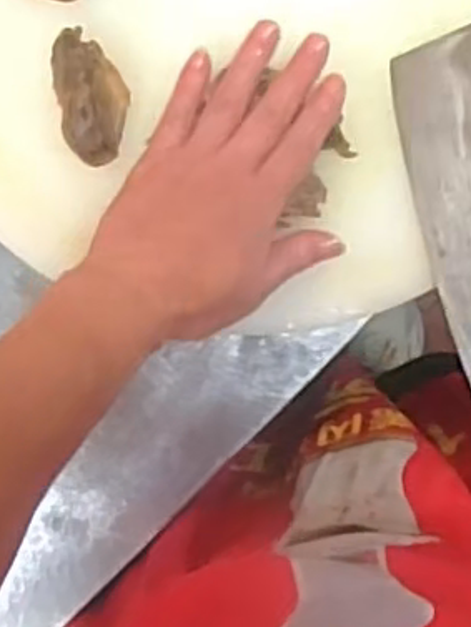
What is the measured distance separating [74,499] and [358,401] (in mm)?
218

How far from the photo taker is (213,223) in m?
0.50

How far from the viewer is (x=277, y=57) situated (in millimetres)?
536

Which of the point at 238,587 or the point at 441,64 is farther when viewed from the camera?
the point at 441,64

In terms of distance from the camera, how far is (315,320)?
56.2cm

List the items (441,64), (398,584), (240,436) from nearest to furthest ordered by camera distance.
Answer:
(398,584) → (441,64) → (240,436)

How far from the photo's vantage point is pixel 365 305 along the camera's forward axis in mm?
557

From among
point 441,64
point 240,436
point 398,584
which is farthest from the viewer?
point 240,436

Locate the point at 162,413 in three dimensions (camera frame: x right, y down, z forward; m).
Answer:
(-0.047, 0.063, 0.616)

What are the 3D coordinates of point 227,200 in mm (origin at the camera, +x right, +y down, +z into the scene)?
(-5, -58, 507)

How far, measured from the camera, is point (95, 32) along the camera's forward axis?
544mm

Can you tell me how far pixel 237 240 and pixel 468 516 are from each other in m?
0.20

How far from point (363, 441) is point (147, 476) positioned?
0.14m

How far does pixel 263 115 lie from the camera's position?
0.52 meters

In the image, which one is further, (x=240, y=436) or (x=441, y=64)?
(x=240, y=436)

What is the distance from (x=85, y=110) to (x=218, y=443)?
9.00 inches

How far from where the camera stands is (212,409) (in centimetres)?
61.8

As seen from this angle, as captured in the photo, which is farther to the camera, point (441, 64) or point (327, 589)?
point (441, 64)

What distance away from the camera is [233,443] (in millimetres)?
626

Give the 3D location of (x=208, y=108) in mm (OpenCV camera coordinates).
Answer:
(-15, -110, 526)

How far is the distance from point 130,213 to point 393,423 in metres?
0.26

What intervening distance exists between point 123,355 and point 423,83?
22.4cm

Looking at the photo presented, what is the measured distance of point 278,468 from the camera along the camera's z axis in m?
0.72
